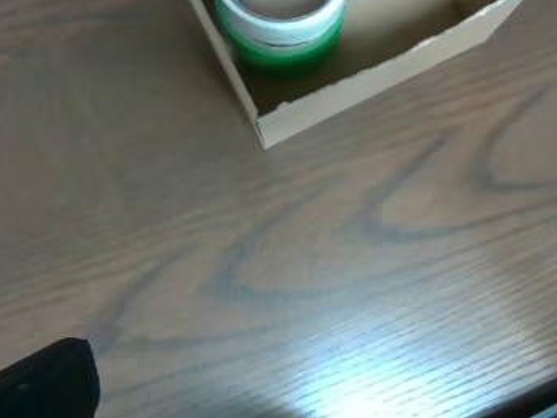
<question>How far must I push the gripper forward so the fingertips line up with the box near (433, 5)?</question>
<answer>approximately 0.361 meters</answer>
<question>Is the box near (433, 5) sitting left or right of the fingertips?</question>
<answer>right</answer>
